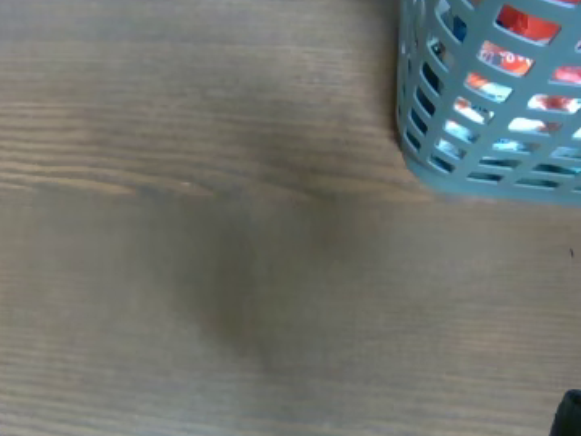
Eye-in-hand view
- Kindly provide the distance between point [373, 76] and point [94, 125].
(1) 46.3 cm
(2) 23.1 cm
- 2
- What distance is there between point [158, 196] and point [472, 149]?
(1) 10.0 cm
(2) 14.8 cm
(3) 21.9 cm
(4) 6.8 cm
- 3
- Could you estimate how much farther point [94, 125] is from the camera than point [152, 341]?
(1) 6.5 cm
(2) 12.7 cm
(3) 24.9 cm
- 1
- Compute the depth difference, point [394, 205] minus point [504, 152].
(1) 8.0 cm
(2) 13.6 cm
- 1
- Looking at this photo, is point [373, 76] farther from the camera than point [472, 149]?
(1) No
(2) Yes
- 2
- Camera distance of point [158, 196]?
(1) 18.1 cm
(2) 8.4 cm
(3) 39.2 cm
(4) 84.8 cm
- 3
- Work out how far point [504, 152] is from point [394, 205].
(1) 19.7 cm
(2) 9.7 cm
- 2
